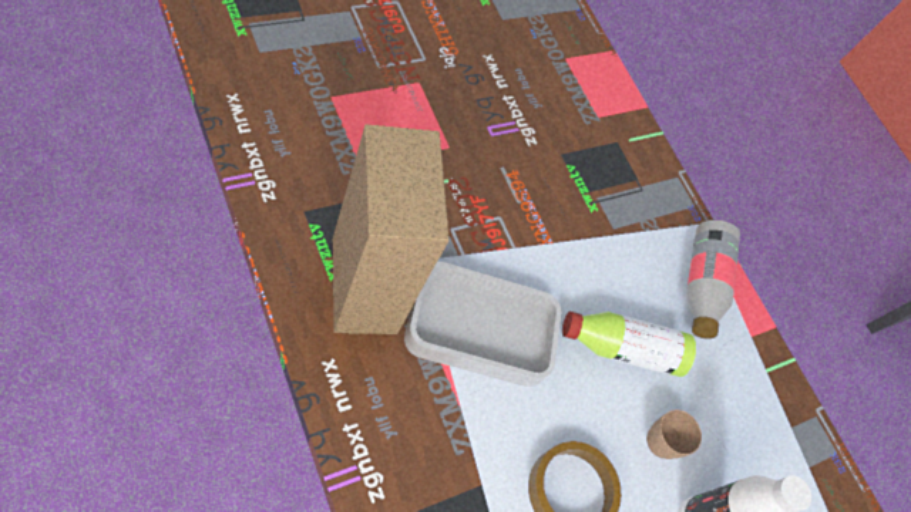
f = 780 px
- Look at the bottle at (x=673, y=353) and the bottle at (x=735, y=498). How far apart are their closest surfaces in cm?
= 13
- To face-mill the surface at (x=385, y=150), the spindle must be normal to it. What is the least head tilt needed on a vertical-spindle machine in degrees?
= 0
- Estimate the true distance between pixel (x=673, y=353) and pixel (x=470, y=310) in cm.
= 23
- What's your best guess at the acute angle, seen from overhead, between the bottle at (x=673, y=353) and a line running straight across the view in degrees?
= 9
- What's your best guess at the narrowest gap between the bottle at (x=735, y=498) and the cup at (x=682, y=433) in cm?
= 4
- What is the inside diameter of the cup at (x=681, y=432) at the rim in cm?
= 5
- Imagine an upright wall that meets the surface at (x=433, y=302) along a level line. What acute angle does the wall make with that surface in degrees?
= 90
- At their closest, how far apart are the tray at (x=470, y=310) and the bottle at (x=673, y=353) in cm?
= 1
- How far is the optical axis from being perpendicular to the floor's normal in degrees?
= 59
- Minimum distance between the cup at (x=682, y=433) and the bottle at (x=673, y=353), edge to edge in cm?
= 5
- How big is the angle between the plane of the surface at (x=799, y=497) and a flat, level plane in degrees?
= 0
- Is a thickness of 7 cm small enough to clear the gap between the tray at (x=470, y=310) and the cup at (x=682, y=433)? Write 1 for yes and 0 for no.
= 1
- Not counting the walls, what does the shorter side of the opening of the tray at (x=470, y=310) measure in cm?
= 9
